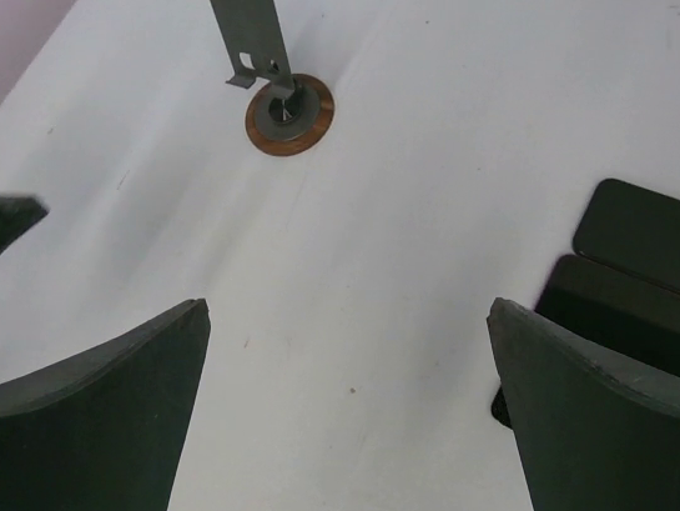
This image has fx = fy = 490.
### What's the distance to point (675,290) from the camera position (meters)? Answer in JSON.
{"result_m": 0.343}

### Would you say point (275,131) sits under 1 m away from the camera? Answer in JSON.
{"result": true}

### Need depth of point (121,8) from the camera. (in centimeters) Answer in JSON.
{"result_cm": 62.3}

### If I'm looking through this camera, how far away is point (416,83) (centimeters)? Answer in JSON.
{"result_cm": 46.7}

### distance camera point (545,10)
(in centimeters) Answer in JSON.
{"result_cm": 45.3}

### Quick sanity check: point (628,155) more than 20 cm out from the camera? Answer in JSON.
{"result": true}

